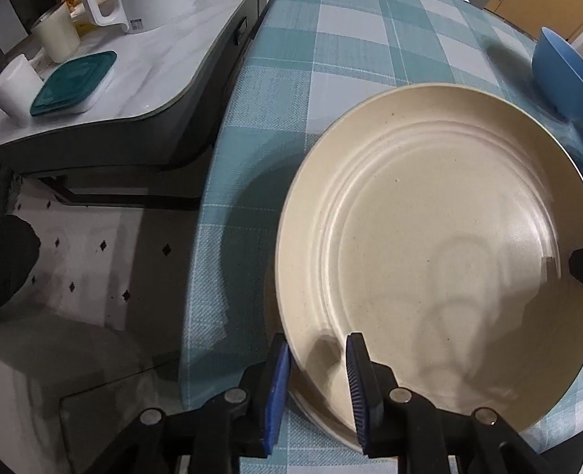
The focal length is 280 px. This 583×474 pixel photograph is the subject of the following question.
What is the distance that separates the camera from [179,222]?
0.62m

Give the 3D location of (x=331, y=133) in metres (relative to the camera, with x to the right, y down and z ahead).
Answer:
(0.018, -0.048, 0.123)

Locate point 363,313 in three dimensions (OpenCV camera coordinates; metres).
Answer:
(0.034, 0.036, 0.130)

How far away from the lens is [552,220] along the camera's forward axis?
0.406ft

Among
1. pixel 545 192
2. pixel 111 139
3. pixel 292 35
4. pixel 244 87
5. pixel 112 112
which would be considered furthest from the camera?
pixel 111 139

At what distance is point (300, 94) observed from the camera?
8.05 inches

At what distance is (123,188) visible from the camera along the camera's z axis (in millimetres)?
632

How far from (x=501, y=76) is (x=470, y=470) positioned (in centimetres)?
40.8

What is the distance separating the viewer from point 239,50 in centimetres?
47.8

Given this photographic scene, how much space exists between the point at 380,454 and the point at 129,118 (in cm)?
39.8

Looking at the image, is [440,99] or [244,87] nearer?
[440,99]

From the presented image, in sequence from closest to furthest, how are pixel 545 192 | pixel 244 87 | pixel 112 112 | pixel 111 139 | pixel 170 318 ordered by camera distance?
pixel 545 192
pixel 244 87
pixel 112 112
pixel 111 139
pixel 170 318

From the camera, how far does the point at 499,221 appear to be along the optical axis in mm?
135

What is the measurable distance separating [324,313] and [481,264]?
0.09 meters

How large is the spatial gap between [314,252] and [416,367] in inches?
3.12

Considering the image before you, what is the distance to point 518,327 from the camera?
0.12m

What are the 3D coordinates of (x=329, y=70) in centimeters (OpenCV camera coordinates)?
(2.9, -14.5, 21.5)

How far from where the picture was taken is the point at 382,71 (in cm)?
22.0

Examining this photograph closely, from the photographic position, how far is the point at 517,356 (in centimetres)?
11.7

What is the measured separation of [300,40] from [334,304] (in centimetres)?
24.5

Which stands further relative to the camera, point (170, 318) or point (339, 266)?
point (170, 318)

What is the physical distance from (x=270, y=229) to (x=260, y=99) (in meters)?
0.11
